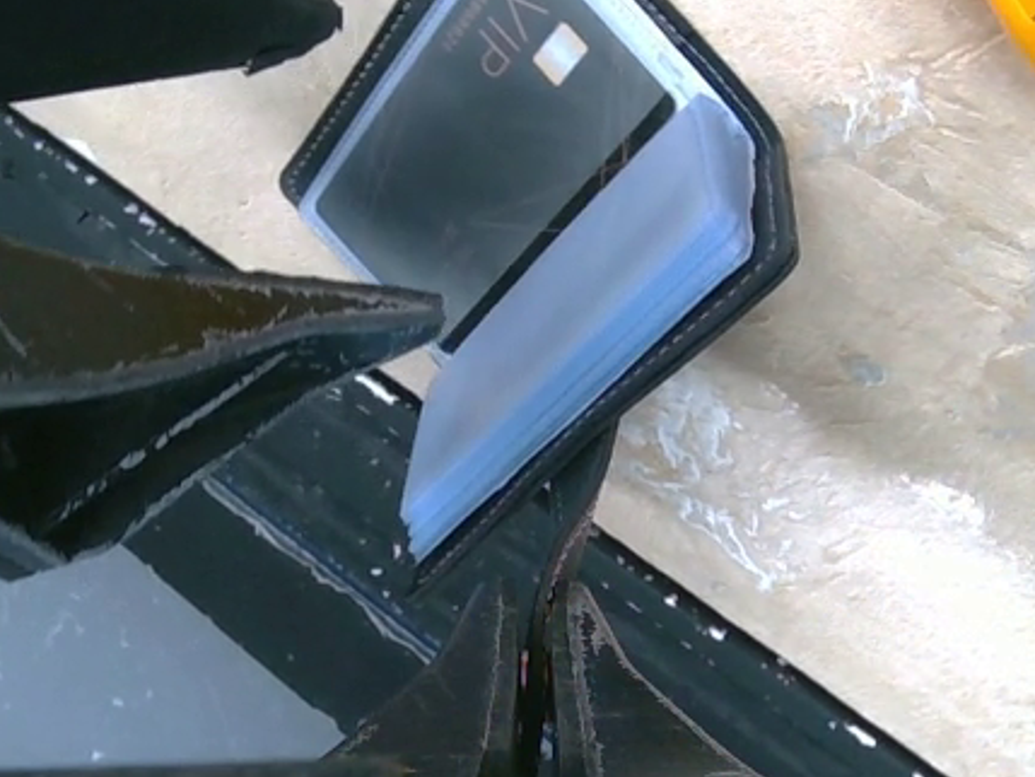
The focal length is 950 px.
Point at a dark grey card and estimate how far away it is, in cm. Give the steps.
Location: (524, 102)
Edges: (364, 263), (594, 16)
Span in the image = √((594 − 364)² + (263 − 16)²) = 338 px
Real span ≈ 8.3 cm
Distance = focal length × real span ÷ span in the image = 950 × 8.3 ÷ 338 = 23.3 cm
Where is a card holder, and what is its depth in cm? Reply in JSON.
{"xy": [773, 259], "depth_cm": 14.1}
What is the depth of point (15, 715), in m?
0.387
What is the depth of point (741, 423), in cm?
22.3
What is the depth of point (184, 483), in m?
0.167
